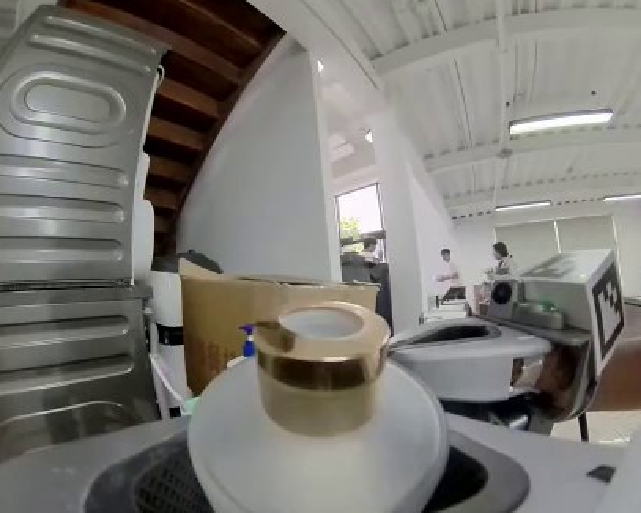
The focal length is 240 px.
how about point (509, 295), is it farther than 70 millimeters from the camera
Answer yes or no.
yes
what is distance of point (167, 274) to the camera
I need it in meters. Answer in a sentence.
Point (167, 274) sits 1.157 meters from the camera.
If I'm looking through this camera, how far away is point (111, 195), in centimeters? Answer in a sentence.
Along the camera's viewing axis, point (111, 195) is 47.6 centimeters out.
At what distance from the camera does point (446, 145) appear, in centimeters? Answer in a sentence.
The range from the camera to point (446, 145) is 303.2 centimeters.
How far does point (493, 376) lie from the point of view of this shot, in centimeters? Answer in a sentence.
Seen from the camera, point (493, 376) lies at a depth of 10.0 centimeters.
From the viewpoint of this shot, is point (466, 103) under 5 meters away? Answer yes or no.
yes
